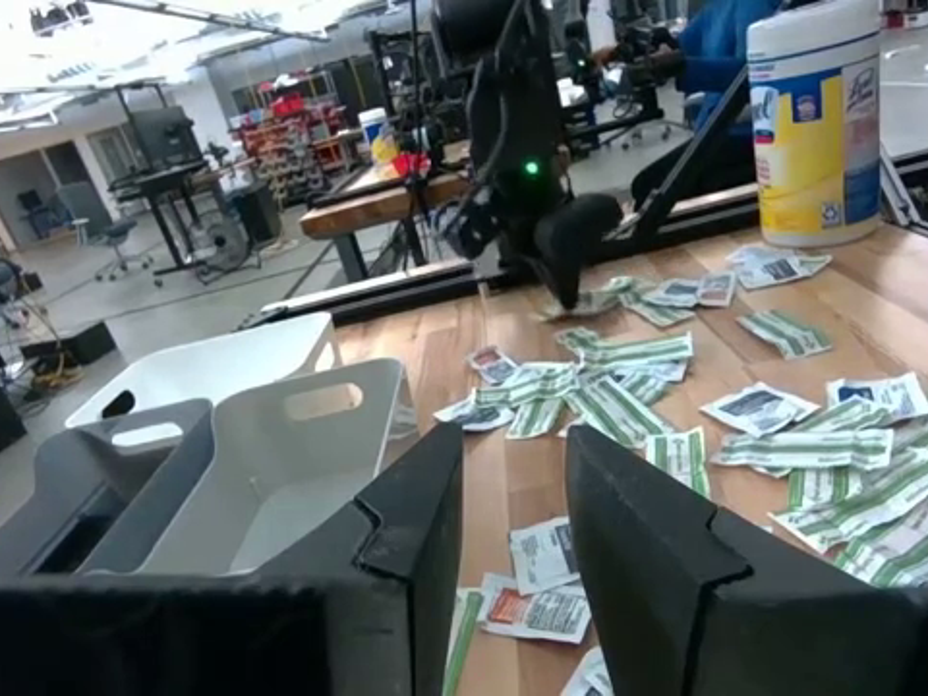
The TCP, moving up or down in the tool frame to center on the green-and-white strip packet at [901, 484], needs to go 4.5 inches down.
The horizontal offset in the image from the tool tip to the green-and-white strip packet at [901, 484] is 8.3 inches right.
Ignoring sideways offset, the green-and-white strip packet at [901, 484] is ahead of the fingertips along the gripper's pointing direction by 7.0 inches.
